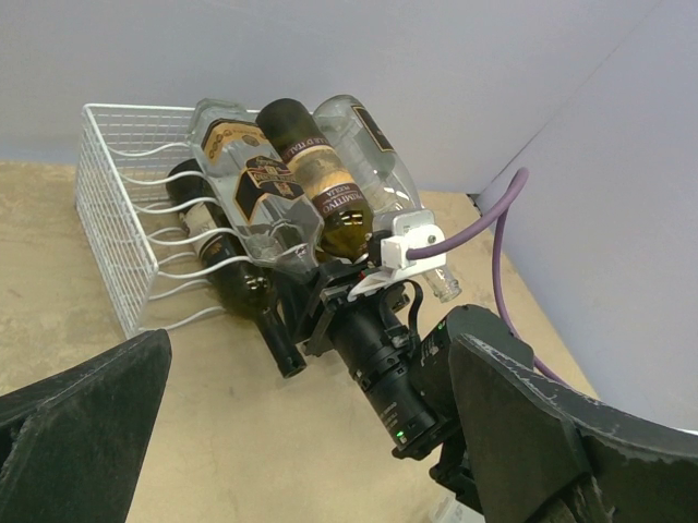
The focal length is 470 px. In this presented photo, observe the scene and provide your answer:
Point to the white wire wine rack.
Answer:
[109,217]

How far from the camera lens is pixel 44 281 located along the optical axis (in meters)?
0.475

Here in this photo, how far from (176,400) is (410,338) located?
26.1cm

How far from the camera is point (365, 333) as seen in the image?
36.3cm

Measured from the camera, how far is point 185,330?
1.709 ft

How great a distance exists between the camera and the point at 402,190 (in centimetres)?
58.7

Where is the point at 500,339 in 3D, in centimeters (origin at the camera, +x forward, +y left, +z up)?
(30.6, -9.7, -5.0)

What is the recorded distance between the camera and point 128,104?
0.558 meters

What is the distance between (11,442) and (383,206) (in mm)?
527

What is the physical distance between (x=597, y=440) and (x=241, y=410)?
47.2 cm

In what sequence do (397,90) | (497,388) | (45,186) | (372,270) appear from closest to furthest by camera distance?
(497,388), (372,270), (45,186), (397,90)

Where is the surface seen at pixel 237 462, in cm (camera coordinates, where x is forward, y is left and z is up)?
(46.3, 11.2, -20.1)

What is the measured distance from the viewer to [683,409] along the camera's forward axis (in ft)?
2.505

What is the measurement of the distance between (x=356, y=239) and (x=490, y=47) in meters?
0.418

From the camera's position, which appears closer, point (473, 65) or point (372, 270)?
point (372, 270)

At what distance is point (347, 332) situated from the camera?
14.53 inches

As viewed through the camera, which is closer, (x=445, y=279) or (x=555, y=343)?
(x=445, y=279)

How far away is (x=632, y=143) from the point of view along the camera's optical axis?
0.818 meters
